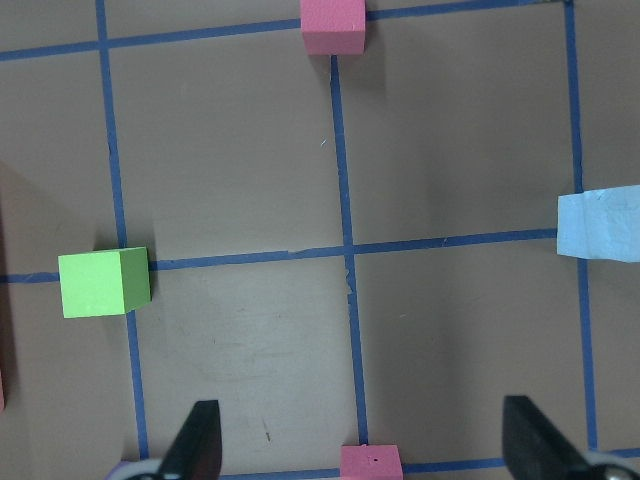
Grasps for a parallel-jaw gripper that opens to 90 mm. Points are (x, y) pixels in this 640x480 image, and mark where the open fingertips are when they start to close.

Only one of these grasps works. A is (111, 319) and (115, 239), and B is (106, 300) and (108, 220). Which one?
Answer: A

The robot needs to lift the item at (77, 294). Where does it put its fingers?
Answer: [[98, 237], [106, 323]]

